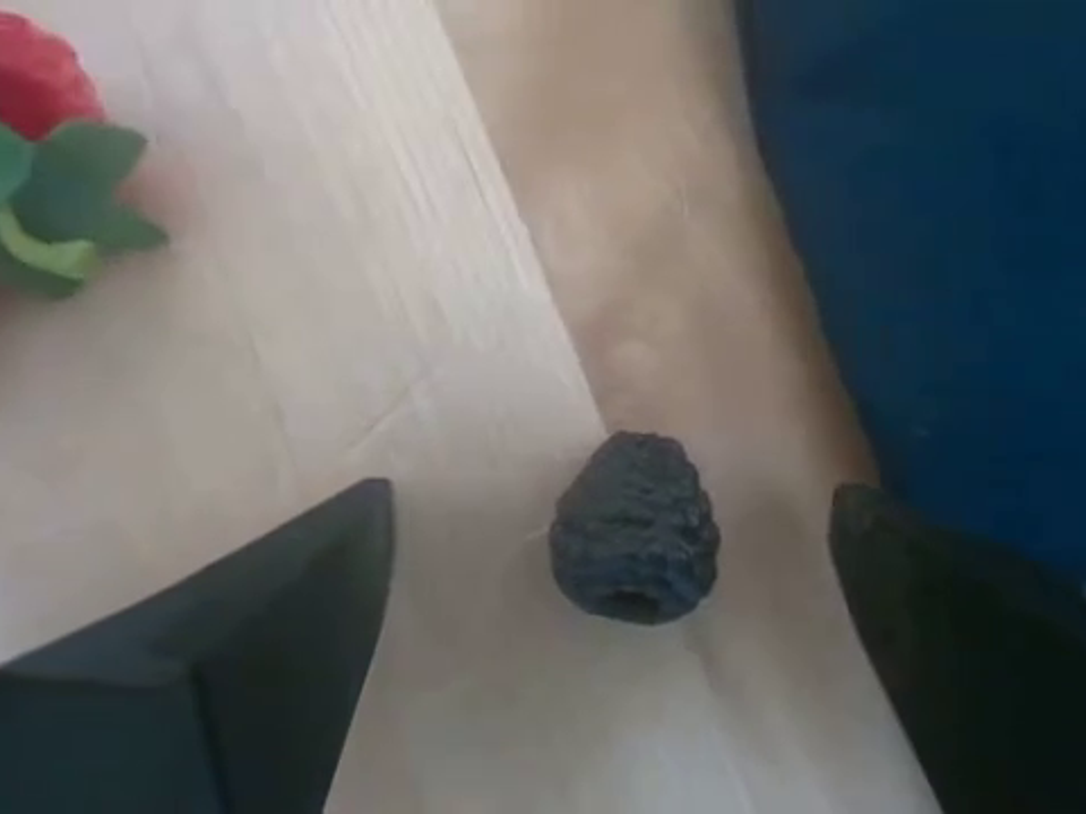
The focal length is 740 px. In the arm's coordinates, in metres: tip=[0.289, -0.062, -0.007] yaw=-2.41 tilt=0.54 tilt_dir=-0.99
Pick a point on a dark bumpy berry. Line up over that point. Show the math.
Dark bumpy berry: at (632, 534)
Spot straight below the gripper: (621, 530)
Offset right in the image ≈ -0.002 m
Offset up in the image ≈ -0.001 m
Image right, in the arm's axes = (cos(yaw), sin(yaw)) = (cos(-2.41), sin(-2.41)) = (-0.744, -0.668)
Image up, in the arm's axes = (-sin(yaw), cos(yaw)) = (0.668, -0.744)
Move = offset right * image right + offset up * image up = -0.002 * (-0.744, -0.668) + (-0.001) * (0.668, -0.744) = (0.001, 0.002) m
Goal = tip + move = (0.289, -0.062) + (0.001, 0.002) = (0.290, -0.060) m
Distance to move = sqrt(0.001^2 + 0.002^2) = 0.002 m
Already lined up (within 0.02 m)? 0.002 < 0.02, so yes
